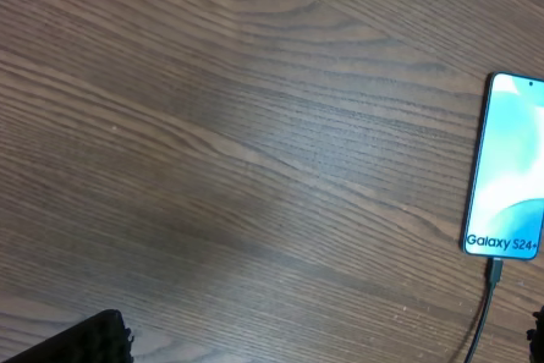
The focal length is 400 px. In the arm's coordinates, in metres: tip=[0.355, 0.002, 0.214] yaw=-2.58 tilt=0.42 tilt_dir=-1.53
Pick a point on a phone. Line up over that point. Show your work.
Phone: at (527, 99)
Going straight down, the gripper lands at: (257, 210)
Gap right in the image ≈ 0.228 m
Gap up in the image ≈ 0.092 m
Image right, in the arm's axes = (cos(yaw), sin(yaw)) = (cos(-2.58), sin(-2.58)) = (-0.846, -0.533)
Image up, in the arm's axes = (-sin(yaw), cos(yaw)) = (0.533, -0.846)
Move = gap right · image right + gap up · image up = 0.228 · (-0.846, -0.533) + 0.092 · (0.533, -0.846) = (-0.144, -0.199) m
New position = tip + move = (0.355, 0.002) + (-0.144, -0.199) = (0.211, -0.197) m
Length of the move = √((-0.144)² + (-0.199)²) = 0.246 m
Lined up to begin with (within 0.02 m)? 0.246 ≥ 0.02, so no
